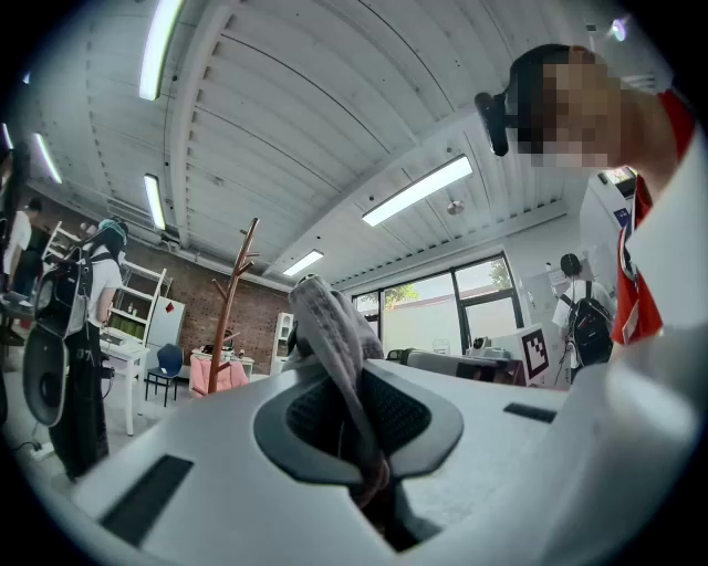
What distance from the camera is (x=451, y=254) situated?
8.609 ft

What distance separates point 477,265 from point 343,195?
8.288ft

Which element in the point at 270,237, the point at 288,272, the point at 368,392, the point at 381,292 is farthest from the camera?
the point at 381,292

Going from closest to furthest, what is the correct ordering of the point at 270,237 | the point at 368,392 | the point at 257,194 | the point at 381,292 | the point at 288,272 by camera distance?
the point at 368,392
the point at 257,194
the point at 270,237
the point at 288,272
the point at 381,292

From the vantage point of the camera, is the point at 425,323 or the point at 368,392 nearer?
the point at 368,392

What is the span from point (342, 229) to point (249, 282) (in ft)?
8.659

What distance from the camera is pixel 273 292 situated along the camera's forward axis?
12.583 ft

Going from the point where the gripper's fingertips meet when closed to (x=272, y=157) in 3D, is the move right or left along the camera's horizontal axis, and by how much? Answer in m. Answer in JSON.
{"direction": "left", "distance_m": 0.849}

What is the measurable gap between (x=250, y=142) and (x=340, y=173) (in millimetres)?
980

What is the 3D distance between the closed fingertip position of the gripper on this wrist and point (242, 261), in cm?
74.4

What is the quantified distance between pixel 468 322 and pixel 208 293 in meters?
5.128

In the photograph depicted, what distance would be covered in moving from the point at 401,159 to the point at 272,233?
222.8 centimetres

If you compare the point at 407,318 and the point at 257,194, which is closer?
the point at 257,194

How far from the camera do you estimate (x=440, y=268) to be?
2860 millimetres

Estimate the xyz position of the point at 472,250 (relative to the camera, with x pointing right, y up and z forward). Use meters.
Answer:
(1.953, 0.517, 2.394)

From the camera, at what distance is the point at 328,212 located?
1958 millimetres

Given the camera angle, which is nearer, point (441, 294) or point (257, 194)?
point (257, 194)

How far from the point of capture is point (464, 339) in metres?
2.317

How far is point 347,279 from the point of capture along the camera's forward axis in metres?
4.201

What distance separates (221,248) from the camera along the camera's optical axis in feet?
9.689

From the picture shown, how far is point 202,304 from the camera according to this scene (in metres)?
2.812

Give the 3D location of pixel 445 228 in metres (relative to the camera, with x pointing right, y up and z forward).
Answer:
(1.389, 0.818, 2.306)

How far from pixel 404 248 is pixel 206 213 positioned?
3389mm

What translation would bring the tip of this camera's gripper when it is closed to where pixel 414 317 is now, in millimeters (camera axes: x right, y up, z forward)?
(1166, -657, 3015)

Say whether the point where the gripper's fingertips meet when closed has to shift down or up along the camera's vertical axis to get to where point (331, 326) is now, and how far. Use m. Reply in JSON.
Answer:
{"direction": "up", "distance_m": 0.028}

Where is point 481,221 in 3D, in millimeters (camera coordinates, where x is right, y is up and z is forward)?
(1916, 905, 2077)

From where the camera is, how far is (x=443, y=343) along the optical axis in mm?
2178
